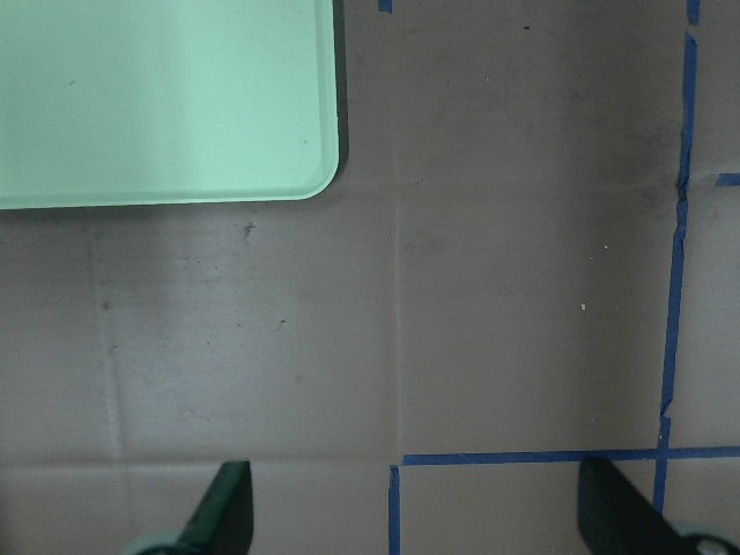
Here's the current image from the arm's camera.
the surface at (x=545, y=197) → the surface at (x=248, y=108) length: 24.6 centimetres
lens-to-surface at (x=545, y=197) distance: 43.2 centimetres
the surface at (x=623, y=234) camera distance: 43.7 centimetres
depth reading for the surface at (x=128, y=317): 45.0 centimetres
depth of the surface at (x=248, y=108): 41.9 centimetres
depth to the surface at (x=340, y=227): 43.7 centimetres
